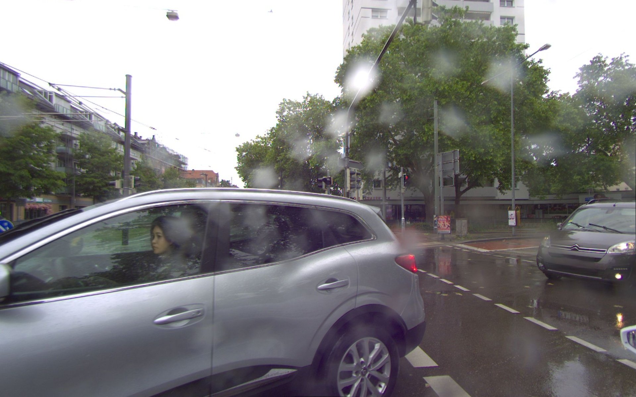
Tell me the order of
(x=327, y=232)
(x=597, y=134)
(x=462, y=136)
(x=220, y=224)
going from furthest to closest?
(x=597, y=134) → (x=462, y=136) → (x=327, y=232) → (x=220, y=224)

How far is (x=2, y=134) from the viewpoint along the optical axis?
29796 mm

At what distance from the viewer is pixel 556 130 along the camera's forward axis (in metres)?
35.7

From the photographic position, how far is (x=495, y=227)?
101 ft

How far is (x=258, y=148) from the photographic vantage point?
68.4 m

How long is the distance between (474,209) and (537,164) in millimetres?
14032

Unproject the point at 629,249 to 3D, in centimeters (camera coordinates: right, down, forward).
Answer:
(565, 86, 595)

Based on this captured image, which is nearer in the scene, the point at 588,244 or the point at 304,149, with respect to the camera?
the point at 588,244

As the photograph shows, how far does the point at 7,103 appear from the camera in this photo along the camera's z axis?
32.6 meters

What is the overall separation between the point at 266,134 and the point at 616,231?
2353 inches

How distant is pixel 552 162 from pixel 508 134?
18.9 m

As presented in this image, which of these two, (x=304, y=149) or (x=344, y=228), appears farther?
(x=304, y=149)

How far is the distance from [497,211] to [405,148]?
29.5 m

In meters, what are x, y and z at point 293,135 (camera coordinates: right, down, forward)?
(-4.50, -10.43, 54.23)

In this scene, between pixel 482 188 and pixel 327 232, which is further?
pixel 482 188

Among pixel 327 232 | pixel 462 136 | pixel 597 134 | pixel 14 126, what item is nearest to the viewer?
pixel 327 232

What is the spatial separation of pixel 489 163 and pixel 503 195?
1189 inches

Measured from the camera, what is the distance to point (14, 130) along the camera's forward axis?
3150cm

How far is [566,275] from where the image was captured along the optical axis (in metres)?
6.45

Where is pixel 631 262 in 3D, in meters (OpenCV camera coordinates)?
(5.61, 1.07, 5.88)

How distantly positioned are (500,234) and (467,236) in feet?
8.94

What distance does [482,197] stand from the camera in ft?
157

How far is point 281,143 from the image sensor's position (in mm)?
57661
